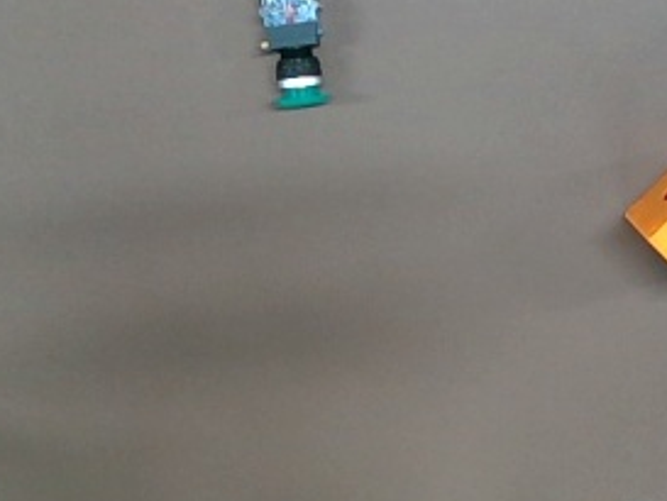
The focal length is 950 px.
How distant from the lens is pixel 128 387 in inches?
27.68

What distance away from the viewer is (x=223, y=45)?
0.632m

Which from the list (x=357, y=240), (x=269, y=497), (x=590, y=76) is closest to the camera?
(x=590, y=76)

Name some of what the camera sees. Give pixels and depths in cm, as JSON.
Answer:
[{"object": "green-capped button", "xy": [299, 67], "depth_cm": 60.8}]

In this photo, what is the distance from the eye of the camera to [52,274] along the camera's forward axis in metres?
0.685

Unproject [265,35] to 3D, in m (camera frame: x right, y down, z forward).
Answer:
(-0.043, -0.138, 0.601)

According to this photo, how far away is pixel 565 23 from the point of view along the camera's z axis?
0.606m

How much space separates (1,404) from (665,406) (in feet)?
1.576

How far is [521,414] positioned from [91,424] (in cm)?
31.2

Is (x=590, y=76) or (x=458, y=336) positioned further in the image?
(x=458, y=336)

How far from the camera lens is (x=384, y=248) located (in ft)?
2.160

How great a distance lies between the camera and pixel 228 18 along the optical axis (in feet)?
2.057

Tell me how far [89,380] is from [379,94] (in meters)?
0.295

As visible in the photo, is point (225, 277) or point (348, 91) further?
point (225, 277)

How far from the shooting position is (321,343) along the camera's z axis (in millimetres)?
681

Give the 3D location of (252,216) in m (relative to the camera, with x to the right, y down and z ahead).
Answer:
(-0.055, -0.025, 0.661)

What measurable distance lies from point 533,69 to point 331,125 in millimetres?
141

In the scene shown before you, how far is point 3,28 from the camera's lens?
2.109 feet
